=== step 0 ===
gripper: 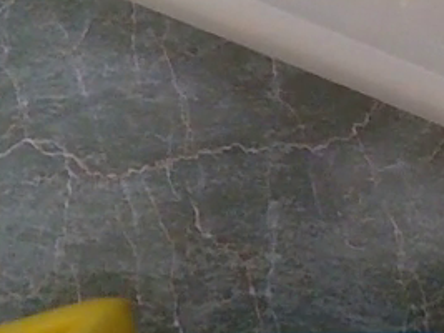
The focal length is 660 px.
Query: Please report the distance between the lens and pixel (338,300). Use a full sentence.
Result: The estimated depth of pixel (338,300) from the camera is 0.106 m.
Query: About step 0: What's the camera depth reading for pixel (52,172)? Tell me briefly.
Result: The camera's distance to pixel (52,172) comes out to 0.108 m.
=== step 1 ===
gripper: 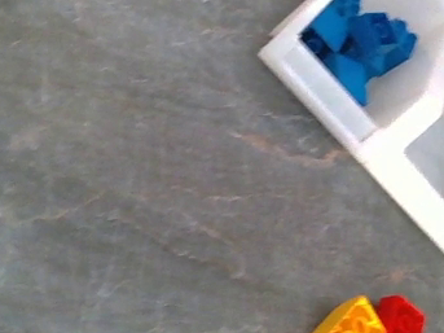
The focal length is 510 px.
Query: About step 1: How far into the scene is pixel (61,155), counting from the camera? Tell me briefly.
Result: The camera's distance to pixel (61,155) comes out to 0.297 m.
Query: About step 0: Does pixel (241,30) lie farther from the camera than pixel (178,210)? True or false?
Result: False.
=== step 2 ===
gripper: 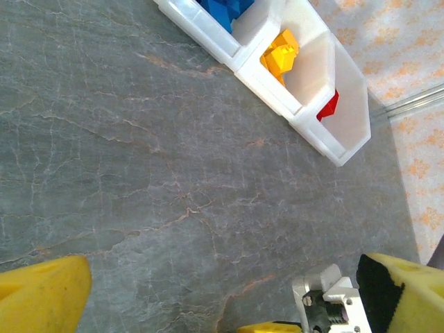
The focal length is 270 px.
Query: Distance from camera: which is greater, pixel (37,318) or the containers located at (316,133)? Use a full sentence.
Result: Between the containers located at (316,133) and pixel (37,318), the one that lies farther from the camera is the containers located at (316,133).
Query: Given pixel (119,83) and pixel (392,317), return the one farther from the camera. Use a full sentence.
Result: Out of pixel (119,83) and pixel (392,317), the one further from the camera is pixel (119,83).
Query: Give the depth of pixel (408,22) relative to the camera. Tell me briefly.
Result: The camera sees pixel (408,22) at a depth of 0.598 m.
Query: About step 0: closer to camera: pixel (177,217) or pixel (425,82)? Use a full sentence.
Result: In the depth comparison of pixel (177,217) and pixel (425,82), the closer one is pixel (425,82).
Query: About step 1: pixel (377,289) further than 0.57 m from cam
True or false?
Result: False.
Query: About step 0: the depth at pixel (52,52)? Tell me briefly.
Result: The camera's distance to pixel (52,52) comes out to 0.108 m.
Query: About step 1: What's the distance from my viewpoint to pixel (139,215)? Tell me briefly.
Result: The z-distance from the camera to pixel (139,215) is 0.311 m.
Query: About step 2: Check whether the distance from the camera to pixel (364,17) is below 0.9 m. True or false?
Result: True.
